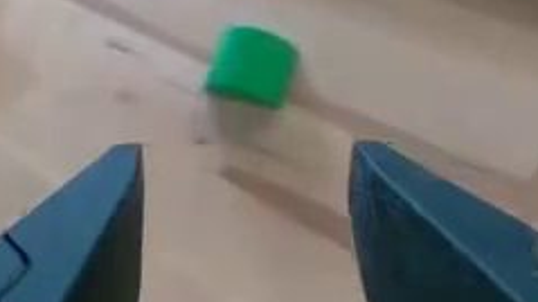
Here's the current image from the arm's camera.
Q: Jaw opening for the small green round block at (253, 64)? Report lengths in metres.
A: 0.036 m
